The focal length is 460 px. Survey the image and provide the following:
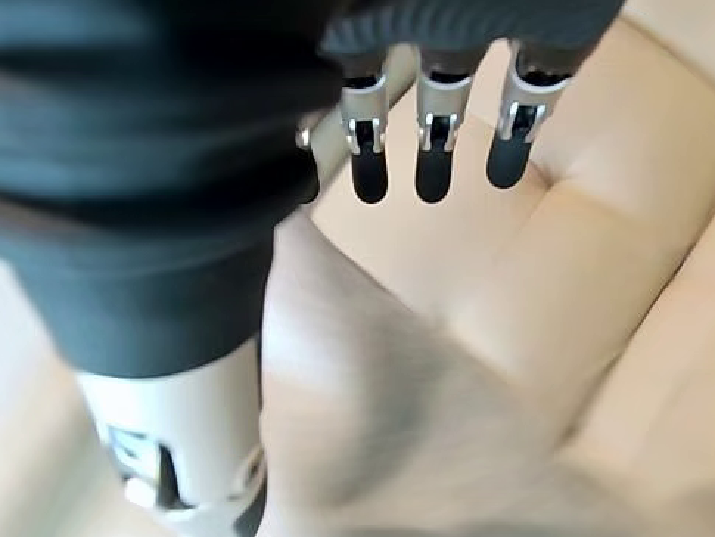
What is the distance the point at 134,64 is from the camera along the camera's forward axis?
48 millimetres

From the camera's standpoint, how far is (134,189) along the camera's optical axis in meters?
0.054

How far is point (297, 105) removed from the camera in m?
0.067

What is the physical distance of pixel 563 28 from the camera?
10.1 cm

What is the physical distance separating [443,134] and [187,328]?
0.127 m

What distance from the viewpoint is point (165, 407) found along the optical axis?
0.079m

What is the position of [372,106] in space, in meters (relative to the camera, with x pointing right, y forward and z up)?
(0.005, 0.160, 0.055)

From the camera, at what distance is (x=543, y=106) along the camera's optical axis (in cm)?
15.4

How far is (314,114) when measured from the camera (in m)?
0.073

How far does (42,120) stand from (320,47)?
38 millimetres

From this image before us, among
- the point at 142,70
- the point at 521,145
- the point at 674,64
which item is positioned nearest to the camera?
the point at 142,70

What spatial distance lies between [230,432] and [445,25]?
3.49 inches

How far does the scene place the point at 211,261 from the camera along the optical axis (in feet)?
0.218

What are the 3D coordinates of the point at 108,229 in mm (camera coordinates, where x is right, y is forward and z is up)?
(-30, 56, 5)

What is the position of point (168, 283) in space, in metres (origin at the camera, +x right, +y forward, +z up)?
(-0.027, 0.065, -0.002)

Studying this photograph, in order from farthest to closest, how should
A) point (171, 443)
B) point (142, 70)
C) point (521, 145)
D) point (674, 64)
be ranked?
point (674, 64), point (521, 145), point (171, 443), point (142, 70)

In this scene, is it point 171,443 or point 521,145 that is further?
point 521,145

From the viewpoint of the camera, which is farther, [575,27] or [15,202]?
[575,27]

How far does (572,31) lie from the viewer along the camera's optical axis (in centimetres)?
10.3

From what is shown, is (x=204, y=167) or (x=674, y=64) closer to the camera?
(x=204, y=167)

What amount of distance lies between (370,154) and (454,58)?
0.056 m

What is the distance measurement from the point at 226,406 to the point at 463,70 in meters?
0.108
